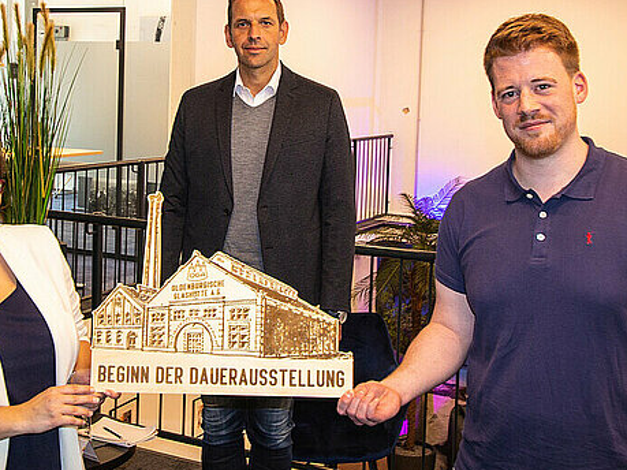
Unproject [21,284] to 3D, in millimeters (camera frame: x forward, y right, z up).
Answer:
(1957, -578, -99)

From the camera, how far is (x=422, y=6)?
10817mm

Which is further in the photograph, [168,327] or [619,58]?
[619,58]

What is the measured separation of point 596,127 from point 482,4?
1.72 m

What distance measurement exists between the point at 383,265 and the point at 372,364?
576cm

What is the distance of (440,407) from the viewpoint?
393 inches

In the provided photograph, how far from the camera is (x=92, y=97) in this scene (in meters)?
9.22

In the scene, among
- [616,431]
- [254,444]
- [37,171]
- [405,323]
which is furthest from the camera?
[405,323]

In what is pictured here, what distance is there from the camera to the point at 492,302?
1.94 m

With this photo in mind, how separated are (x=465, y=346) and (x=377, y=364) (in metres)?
1.17

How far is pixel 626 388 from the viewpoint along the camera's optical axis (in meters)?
1.89

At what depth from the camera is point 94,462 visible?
294 centimetres

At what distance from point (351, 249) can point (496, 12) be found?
320 inches

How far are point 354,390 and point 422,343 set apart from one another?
20 centimetres

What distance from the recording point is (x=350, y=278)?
2875 mm

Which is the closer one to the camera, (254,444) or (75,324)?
(75,324)

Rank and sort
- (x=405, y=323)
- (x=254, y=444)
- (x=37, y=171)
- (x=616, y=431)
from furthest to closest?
(x=405, y=323) → (x=37, y=171) → (x=254, y=444) → (x=616, y=431)

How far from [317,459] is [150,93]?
638cm

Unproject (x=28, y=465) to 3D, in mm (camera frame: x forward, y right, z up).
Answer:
(1949, -559, -451)

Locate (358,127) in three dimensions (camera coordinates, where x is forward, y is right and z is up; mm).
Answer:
(10714, 476, 1142)

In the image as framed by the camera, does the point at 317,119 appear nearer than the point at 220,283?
No

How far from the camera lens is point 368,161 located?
34.5 ft

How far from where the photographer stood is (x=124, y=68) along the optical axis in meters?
9.02
